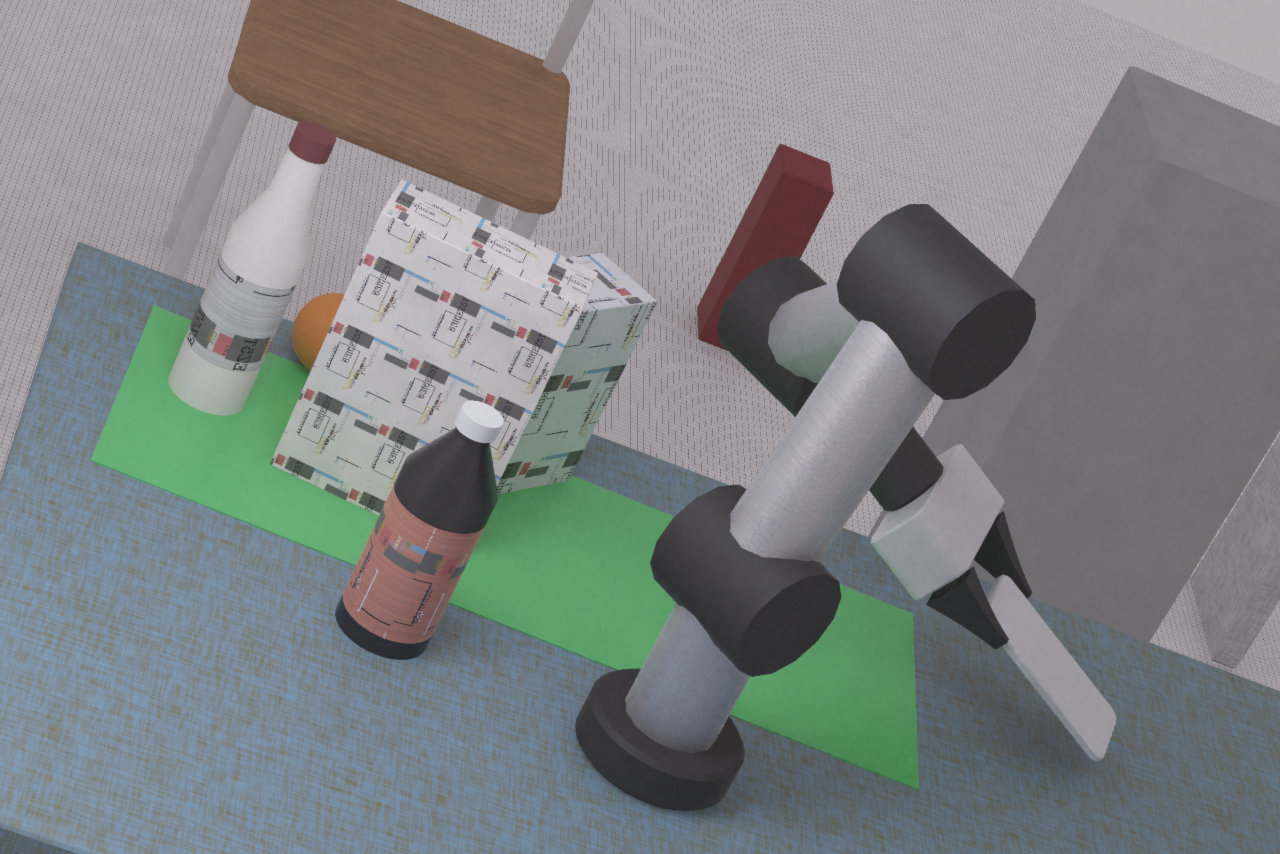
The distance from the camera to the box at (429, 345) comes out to 2.35 meters.
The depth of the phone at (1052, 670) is 2.52 meters.
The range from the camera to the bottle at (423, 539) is 2.23 meters.
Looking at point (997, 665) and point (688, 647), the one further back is point (997, 665).
